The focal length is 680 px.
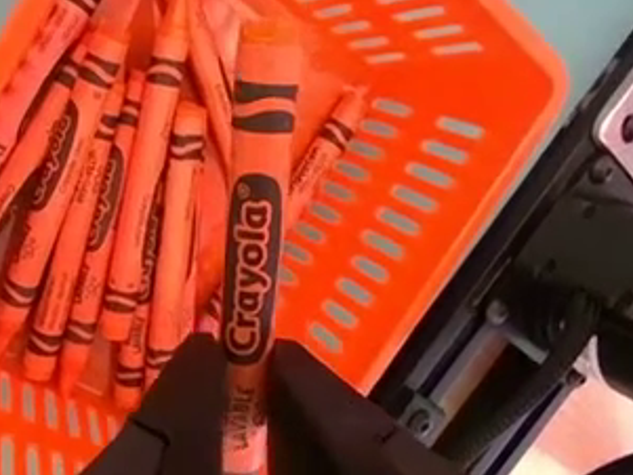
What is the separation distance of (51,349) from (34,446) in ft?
0.087

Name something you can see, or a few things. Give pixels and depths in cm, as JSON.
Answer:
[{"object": "orange tray", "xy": [425, 64], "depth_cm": 18.7}, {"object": "orange crayon", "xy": [247, 263], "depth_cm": 9.2}]

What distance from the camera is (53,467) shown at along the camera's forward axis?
15.4cm

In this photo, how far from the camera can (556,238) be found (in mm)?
213

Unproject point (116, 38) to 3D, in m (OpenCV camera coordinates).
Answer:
(-0.048, -0.048, 0.161)

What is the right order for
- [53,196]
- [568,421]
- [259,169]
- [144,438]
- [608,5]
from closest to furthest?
[144,438], [259,169], [53,196], [608,5], [568,421]

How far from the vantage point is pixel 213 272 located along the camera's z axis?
19.7 centimetres

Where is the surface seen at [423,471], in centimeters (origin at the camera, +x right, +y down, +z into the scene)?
(1.0, 2.2, 6.8)

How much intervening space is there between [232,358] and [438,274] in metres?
0.088

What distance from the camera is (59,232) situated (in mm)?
165

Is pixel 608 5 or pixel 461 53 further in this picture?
pixel 608 5

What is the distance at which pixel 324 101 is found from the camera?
0.202 meters

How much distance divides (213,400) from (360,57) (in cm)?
14.1

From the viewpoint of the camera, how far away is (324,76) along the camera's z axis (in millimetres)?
201

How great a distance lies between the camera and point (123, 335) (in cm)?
17.7

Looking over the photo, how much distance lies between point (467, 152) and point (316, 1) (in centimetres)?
5.4

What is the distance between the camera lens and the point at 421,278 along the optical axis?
17.3 cm

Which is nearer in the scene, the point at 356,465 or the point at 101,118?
the point at 356,465
